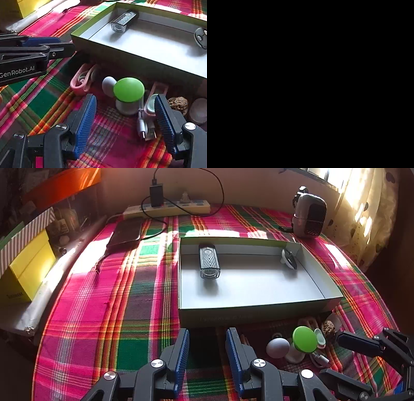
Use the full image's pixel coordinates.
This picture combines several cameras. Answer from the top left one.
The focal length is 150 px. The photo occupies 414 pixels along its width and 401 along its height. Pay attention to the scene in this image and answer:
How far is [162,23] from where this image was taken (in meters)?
0.265

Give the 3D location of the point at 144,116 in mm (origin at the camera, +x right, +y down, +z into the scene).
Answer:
(42, 35, 151)

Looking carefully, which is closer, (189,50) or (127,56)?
(127,56)

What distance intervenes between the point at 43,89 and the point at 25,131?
7.1 cm

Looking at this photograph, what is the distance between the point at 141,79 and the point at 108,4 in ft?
0.904

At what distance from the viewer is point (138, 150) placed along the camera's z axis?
14.2cm

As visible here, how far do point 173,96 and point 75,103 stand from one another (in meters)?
0.124

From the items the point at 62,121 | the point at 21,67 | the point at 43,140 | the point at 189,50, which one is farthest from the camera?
the point at 189,50

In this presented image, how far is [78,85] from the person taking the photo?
0.659ft

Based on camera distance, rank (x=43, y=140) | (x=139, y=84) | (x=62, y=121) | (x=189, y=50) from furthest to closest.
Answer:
(x=189, y=50) → (x=62, y=121) → (x=139, y=84) → (x=43, y=140)

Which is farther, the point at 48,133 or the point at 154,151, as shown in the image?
the point at 154,151

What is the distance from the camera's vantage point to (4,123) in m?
0.185

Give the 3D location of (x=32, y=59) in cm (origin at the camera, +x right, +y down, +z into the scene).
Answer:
(-5.8, -1.8, 11.1)

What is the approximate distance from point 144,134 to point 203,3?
17.32 inches

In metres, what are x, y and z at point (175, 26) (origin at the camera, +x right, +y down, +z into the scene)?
(0.140, -0.112, 0.252)

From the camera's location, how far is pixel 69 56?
0.178 metres

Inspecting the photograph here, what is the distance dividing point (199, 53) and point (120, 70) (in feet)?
0.443

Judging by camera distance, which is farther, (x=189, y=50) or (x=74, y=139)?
(x=189, y=50)

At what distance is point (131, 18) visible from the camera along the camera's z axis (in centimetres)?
26.1

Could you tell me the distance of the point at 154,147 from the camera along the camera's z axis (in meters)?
0.140

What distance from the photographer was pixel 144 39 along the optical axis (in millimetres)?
247

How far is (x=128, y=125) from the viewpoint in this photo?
162 mm

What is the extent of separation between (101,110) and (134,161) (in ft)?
0.243
